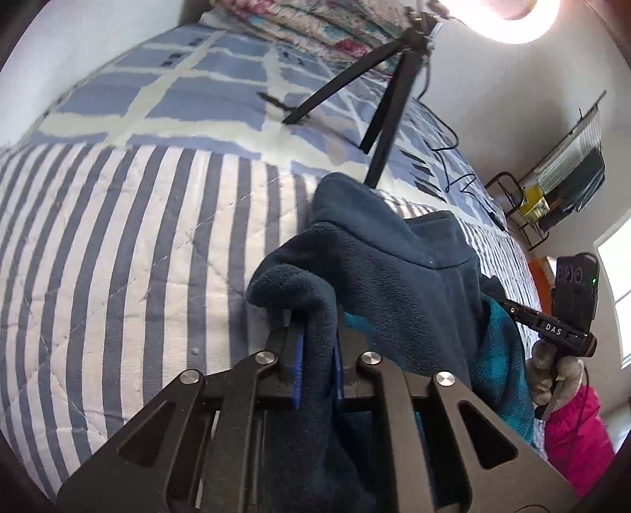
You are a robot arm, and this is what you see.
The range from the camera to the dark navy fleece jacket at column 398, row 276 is 15 cm.
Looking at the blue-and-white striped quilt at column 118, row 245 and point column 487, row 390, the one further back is point column 487, row 390.
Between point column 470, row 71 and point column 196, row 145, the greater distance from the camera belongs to point column 470, row 71.
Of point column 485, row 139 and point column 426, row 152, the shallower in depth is point column 426, row 152.
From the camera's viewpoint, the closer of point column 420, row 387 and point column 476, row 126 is point column 420, row 387.
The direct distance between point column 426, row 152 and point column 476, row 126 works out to 165 cm.
